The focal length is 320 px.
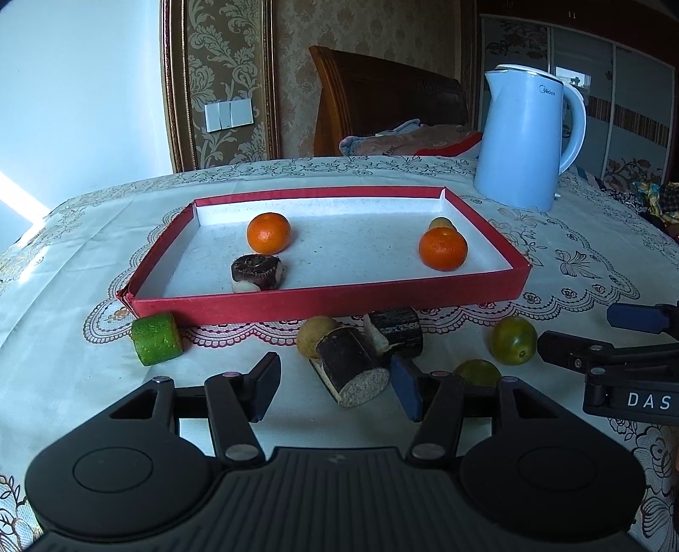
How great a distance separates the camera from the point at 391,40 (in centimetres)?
139.2

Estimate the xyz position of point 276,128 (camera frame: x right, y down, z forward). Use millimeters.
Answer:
(-208, -552, 1027)

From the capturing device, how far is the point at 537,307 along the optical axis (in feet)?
0.773

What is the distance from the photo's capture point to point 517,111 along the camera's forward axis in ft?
1.218

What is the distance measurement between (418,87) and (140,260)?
74.46 inches

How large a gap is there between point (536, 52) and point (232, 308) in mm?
3881

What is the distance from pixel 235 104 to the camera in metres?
0.858

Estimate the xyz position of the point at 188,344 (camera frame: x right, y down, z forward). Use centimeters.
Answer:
(-10.3, 4.3, 20.6)

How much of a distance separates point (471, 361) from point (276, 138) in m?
1.088

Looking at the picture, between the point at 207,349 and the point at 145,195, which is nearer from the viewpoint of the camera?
the point at 207,349

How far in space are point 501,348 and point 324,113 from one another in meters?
1.223

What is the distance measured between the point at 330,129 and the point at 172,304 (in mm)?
1167

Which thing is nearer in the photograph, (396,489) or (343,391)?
(396,489)

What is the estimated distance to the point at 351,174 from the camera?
531mm

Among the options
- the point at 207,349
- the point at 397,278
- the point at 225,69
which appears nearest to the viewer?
the point at 207,349

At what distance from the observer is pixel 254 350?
203mm

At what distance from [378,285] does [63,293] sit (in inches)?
12.80

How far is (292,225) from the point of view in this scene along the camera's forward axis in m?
0.353

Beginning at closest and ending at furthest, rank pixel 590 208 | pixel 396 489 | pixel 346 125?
pixel 396 489
pixel 590 208
pixel 346 125

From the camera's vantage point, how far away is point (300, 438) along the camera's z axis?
0.152 meters

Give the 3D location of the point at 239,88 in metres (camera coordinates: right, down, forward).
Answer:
(-0.304, -0.621, 0.849)

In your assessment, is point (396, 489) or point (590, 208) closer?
point (396, 489)

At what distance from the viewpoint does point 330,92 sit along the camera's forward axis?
108.9cm
